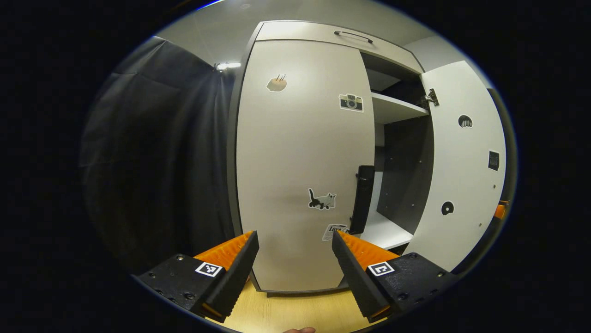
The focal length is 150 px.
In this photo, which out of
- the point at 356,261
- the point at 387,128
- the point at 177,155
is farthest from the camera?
the point at 177,155

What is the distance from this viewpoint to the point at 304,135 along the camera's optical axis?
0.235 m

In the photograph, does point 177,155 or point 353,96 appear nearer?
point 353,96

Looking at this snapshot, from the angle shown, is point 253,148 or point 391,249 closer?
point 253,148

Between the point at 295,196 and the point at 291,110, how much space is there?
0.165 metres

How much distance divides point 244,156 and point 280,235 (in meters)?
0.180

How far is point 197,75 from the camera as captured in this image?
562 mm

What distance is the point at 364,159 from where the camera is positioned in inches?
9.51

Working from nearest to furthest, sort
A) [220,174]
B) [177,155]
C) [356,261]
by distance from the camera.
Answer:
[356,261] < [177,155] < [220,174]

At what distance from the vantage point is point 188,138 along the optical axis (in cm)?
64.2

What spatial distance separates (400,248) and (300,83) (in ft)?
1.960

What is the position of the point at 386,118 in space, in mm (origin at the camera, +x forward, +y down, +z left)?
(422, -199, -317)

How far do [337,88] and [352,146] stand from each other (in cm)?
12.6

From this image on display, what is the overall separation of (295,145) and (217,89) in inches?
40.06

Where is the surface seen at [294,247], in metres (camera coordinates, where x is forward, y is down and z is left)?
(0.265, 0.183, 0.003)

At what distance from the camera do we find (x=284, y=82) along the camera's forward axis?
22.2cm

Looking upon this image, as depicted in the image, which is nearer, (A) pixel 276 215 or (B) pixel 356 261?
(B) pixel 356 261

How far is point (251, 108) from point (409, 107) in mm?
397

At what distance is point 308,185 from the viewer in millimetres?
247

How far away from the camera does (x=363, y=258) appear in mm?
81

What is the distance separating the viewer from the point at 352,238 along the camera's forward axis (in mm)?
117

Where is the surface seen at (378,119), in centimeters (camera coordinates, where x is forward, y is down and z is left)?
(44.9, -20.1, -29.8)

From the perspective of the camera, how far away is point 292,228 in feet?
0.843
